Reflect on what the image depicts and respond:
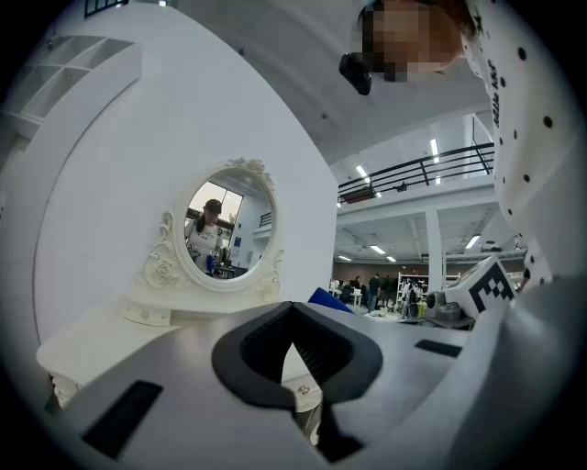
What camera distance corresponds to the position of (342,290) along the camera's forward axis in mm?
5762

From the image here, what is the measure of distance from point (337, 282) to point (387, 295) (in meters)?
2.804

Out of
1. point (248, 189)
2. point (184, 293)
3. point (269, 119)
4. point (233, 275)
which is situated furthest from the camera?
point (269, 119)

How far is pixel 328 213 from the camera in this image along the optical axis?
48.75 inches

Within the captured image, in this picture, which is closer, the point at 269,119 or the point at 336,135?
the point at 269,119

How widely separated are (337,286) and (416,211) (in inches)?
190.41

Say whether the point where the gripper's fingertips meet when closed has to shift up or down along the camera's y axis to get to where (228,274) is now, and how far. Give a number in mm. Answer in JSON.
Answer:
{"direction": "down", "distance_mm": 139}

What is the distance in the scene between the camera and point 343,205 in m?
3.511

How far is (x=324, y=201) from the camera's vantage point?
3.931 feet

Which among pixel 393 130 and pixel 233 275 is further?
pixel 393 130

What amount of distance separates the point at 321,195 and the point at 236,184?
745 millimetres

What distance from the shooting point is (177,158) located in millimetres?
484

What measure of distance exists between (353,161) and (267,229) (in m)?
4.971

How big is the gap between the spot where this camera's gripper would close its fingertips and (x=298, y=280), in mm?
816

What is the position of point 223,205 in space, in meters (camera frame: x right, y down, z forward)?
(-0.348, -0.152, 0.647)

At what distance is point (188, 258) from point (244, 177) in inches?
19.37

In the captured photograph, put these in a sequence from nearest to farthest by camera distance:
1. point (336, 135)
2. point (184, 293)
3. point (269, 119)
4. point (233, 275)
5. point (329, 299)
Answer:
1. point (329, 299)
2. point (184, 293)
3. point (233, 275)
4. point (269, 119)
5. point (336, 135)

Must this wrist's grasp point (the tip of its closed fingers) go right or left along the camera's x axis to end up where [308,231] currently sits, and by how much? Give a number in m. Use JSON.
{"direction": "right", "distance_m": 0.107}

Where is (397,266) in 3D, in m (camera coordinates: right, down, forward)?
(4.952, 1.480, 5.582)

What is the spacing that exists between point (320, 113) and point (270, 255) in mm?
4664

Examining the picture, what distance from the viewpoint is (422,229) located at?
9.674ft

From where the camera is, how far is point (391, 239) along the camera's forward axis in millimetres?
4059

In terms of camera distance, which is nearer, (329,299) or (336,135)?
(329,299)

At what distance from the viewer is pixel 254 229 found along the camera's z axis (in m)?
0.748

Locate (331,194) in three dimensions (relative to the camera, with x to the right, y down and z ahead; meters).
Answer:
(0.384, -0.409, 1.318)

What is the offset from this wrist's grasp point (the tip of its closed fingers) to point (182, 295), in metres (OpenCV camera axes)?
(-0.461, 0.194, 0.351)

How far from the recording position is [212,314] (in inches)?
17.60
